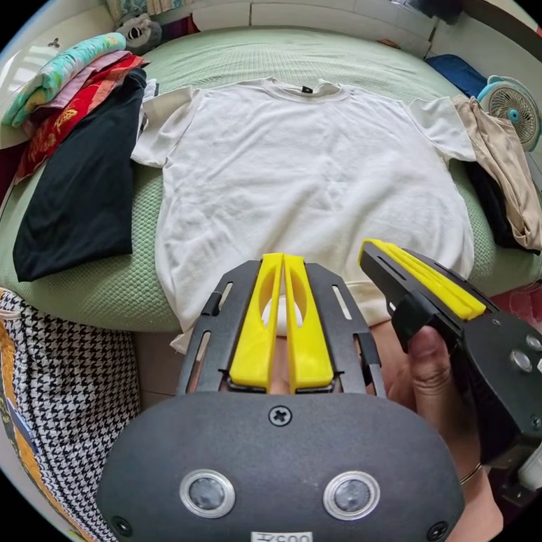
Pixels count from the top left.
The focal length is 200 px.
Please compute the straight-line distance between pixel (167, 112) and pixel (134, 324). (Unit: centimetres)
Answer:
37.2 centimetres
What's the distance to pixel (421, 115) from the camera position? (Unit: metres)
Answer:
0.269 metres
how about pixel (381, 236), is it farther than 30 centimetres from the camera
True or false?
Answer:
false
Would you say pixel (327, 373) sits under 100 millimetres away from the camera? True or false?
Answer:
true
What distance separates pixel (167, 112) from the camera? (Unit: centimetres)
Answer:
26.5 centimetres
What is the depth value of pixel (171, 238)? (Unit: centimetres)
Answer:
23.5 centimetres
